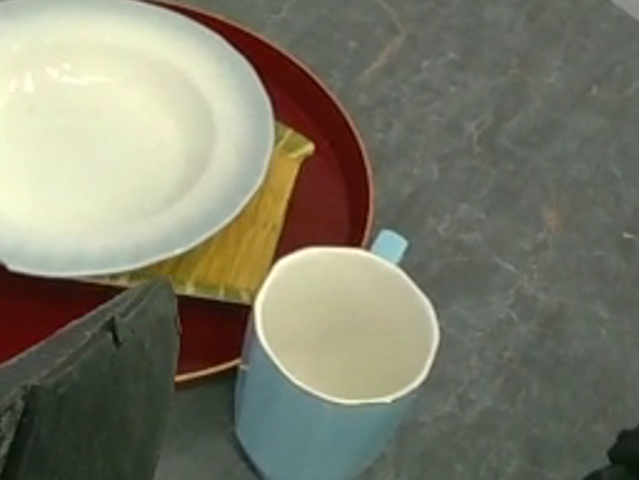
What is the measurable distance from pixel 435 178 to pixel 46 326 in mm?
271

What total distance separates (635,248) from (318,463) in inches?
12.35

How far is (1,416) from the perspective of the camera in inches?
3.83

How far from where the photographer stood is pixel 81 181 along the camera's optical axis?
554mm

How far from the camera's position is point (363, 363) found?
0.421m

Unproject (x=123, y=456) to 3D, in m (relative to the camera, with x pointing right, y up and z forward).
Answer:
(-0.024, -0.027, 0.128)

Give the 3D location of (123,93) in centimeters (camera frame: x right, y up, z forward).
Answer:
(-11.5, 8.7, 59.0)

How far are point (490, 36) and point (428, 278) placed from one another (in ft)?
0.880

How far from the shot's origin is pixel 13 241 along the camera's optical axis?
0.489 metres

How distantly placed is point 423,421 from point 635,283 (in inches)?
7.64

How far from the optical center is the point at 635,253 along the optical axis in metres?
0.654

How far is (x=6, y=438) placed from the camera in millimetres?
95

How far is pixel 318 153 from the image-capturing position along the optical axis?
64.1cm

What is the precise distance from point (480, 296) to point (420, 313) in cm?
16.9

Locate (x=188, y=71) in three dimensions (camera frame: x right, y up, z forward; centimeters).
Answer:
(-7.7, 10.0, 58.7)

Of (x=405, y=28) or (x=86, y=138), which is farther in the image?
(x=405, y=28)

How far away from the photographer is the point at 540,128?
715 millimetres

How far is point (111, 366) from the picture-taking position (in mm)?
123

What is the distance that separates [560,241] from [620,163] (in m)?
0.106
